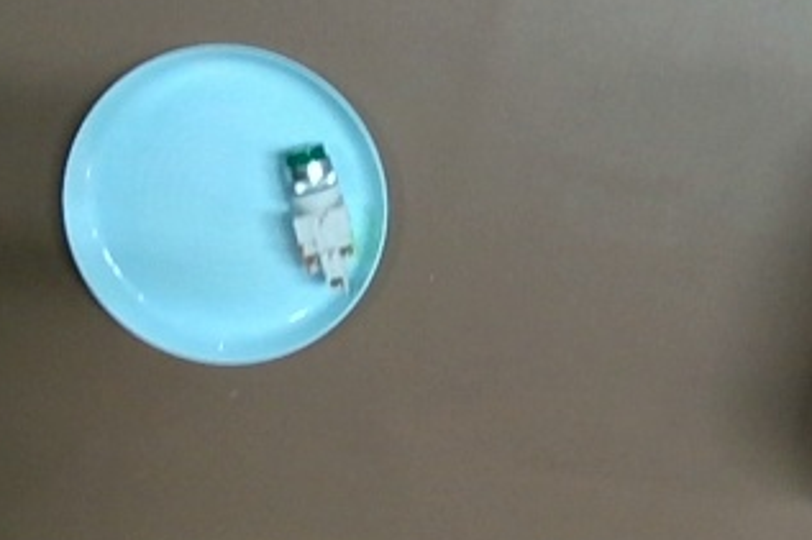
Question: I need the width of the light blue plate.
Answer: 7.3 in

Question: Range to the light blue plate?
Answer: 22.6 in

